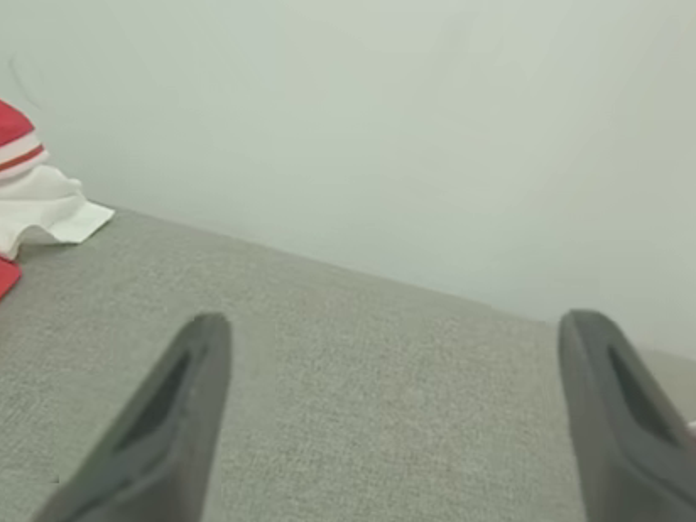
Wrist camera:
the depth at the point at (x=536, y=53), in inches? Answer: 23.4 inches
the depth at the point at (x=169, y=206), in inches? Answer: 26.6 inches
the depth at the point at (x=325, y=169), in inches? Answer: 25.5 inches
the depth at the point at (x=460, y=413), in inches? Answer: 14.3 inches
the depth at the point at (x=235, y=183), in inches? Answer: 26.0 inches
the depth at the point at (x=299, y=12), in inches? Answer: 24.0 inches
